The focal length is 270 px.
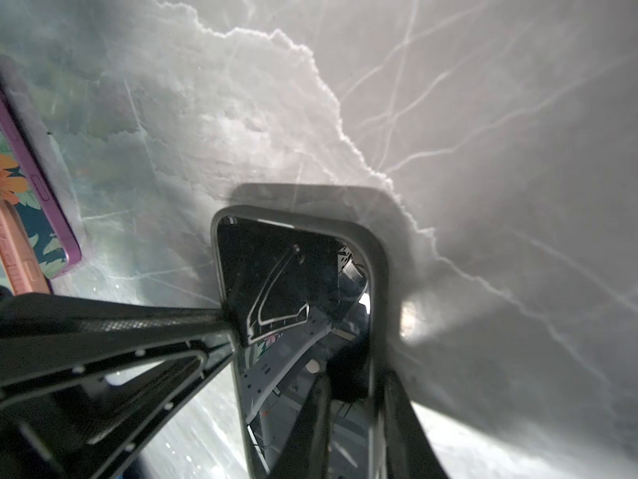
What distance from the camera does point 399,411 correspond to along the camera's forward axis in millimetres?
72

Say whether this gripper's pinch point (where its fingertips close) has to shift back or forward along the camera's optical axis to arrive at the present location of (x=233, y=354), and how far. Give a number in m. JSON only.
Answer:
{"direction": "forward", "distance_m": 0.029}

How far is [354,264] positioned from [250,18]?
80 millimetres

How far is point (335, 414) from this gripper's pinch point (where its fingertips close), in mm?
12

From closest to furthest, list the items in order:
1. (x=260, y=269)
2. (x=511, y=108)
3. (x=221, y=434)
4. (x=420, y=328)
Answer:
(x=511, y=108) → (x=420, y=328) → (x=260, y=269) → (x=221, y=434)

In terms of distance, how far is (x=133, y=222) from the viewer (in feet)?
0.541

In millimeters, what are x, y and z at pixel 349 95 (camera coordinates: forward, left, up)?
(75, -9, 38)

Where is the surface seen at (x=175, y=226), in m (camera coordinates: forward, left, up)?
(0.143, 0.069, 0.006)

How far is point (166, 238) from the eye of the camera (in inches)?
5.95

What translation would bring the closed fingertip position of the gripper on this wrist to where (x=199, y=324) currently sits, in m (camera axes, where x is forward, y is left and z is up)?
(0.019, 0.058, 0.017)

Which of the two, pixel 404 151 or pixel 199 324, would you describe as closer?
pixel 404 151

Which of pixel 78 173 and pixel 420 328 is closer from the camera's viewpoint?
pixel 420 328

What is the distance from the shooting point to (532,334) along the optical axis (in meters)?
0.064

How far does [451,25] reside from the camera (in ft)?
0.186

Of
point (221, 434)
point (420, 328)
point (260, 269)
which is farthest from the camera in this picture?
point (221, 434)

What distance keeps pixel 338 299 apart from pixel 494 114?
65 millimetres

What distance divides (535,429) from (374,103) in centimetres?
9.7

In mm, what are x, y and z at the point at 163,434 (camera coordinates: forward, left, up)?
(235, 121, -144)

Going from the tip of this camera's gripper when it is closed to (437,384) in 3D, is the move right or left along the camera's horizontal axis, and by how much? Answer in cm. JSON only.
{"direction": "right", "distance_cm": 2.7}

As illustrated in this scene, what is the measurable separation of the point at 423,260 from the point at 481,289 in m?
0.017

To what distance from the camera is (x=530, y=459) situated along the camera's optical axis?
0.240 feet

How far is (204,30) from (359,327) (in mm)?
110

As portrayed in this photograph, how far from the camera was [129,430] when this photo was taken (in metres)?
0.106

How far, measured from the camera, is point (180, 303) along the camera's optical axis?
0.162 metres

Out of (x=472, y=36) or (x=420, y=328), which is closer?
(x=472, y=36)

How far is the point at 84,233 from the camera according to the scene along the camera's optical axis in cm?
20.6
